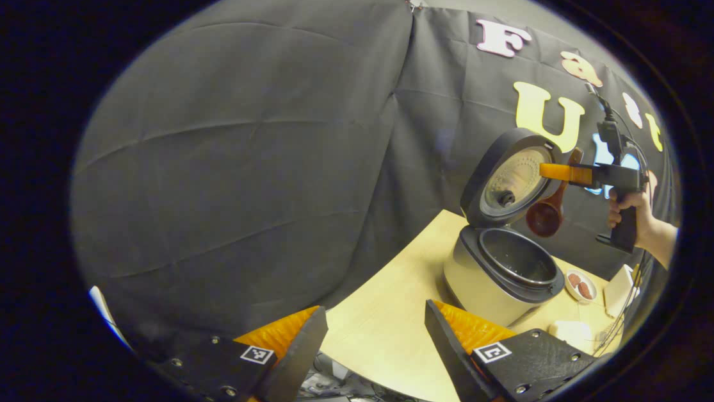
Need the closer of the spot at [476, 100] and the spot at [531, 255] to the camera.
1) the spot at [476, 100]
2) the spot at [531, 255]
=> 2)
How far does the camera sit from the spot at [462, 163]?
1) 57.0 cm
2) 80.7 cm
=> 2)
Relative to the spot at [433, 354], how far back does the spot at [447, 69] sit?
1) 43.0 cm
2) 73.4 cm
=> 1)
